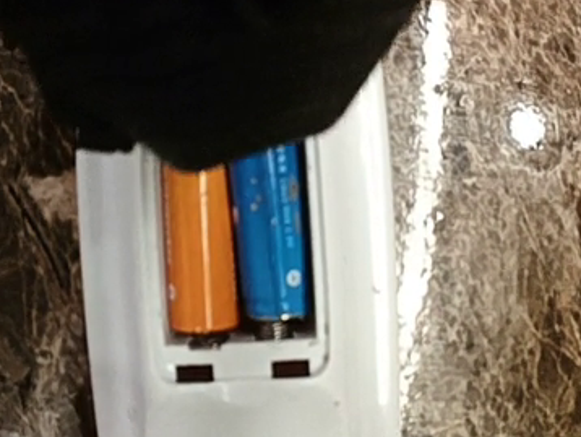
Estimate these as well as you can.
How far is the surface at 314,189 from me, looking through this camera? (Unit: cm) Digits only.
=> 8
Say the depth of the surface at 176,181. (Unit: cm) Digits only.
=> 8
I want to know how far the surface at 151,411 is from the camera. (Unit: cm) Digits only.
=> 7
what depth is the surface at 120,309 at
(Unit: cm) Digits only.
=> 8
What's the depth of the surface at 166,215 in this frame? (Unit: cm) Digits only.
=> 8
